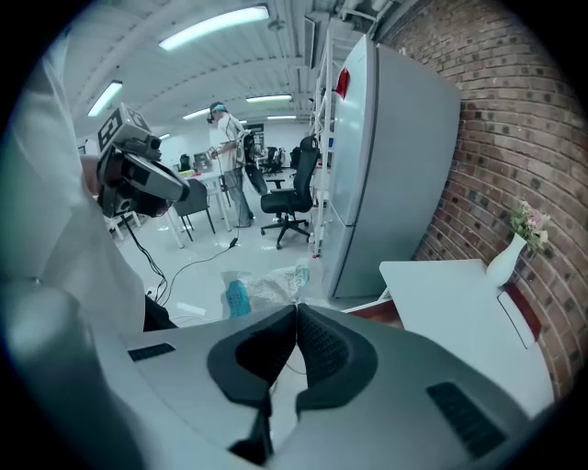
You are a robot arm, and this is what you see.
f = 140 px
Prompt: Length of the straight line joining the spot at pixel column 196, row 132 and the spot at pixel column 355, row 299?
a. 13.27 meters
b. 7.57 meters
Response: b.

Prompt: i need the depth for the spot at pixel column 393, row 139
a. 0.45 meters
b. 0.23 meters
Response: a.

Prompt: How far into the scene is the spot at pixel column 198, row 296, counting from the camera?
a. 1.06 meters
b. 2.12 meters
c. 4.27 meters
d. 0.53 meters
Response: a.

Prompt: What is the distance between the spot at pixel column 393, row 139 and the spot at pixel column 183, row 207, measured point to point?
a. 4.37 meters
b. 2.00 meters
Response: b.

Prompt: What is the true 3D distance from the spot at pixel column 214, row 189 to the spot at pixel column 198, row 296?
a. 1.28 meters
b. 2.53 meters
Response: a.

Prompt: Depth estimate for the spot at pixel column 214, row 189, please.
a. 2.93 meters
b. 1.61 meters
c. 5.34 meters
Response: b.

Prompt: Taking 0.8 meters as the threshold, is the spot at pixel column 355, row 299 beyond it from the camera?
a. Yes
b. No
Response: a.

